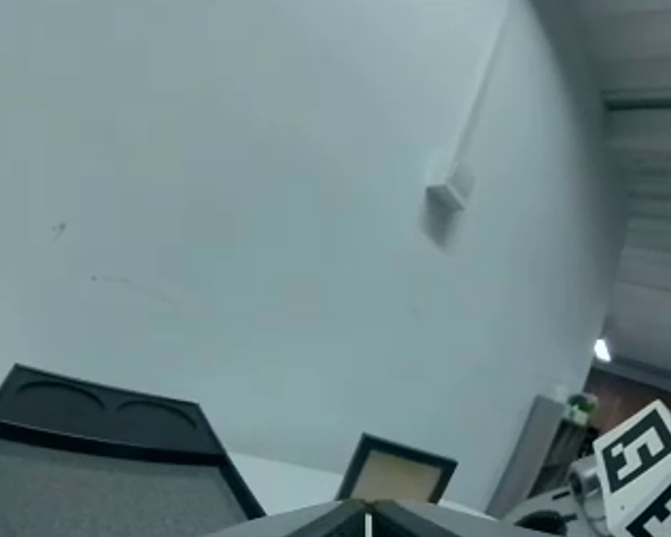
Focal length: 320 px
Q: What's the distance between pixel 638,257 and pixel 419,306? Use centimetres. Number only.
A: 296.6
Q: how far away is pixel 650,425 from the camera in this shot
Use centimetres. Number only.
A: 13.4
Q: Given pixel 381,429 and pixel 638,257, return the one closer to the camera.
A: pixel 381,429
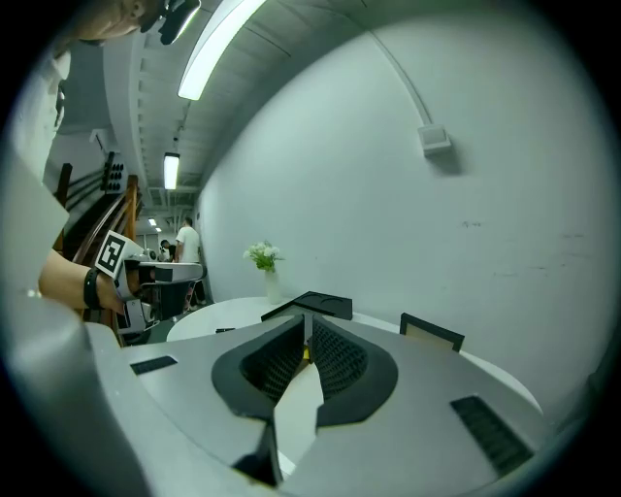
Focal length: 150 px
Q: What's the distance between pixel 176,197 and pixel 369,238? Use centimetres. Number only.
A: 422.0
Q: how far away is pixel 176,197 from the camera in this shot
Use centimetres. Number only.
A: 269.4
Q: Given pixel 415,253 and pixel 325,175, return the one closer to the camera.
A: pixel 415,253
